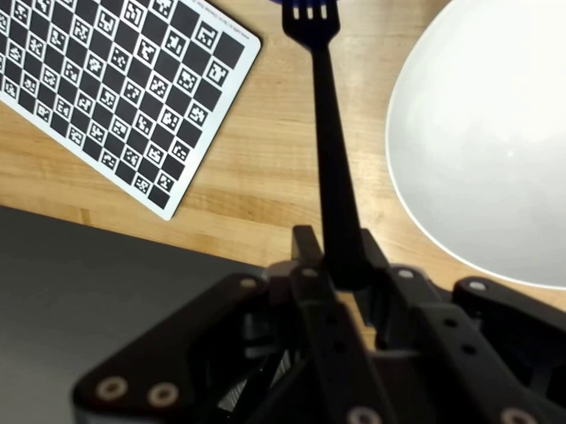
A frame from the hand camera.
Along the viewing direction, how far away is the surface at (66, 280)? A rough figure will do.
54 centimetres or so.
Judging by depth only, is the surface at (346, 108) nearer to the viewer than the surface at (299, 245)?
no
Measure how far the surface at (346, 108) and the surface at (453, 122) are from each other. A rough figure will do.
Best guess: 8 centimetres.
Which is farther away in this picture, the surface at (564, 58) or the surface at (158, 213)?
The more distant is the surface at (158, 213).
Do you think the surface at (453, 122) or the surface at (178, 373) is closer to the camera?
The surface at (178, 373), I think.
